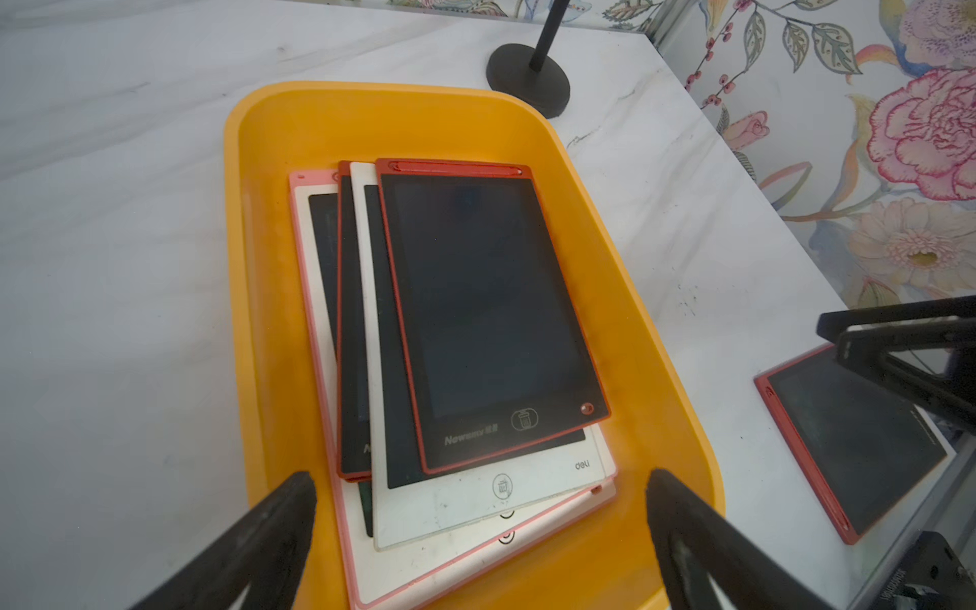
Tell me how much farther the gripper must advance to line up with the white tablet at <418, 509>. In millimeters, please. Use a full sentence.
The remaining forward travel before the fingers are even with the white tablet at <418, 509> is 59 mm.
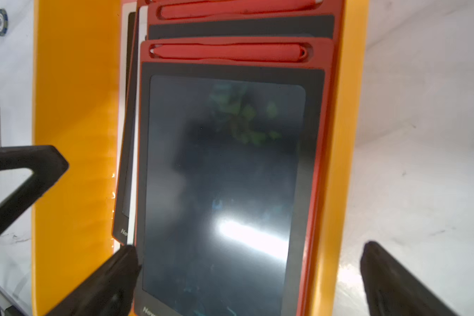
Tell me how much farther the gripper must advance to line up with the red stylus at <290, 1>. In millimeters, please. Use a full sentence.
The remaining forward travel before the fingers are even with the red stylus at <290, 1> is 82 mm.
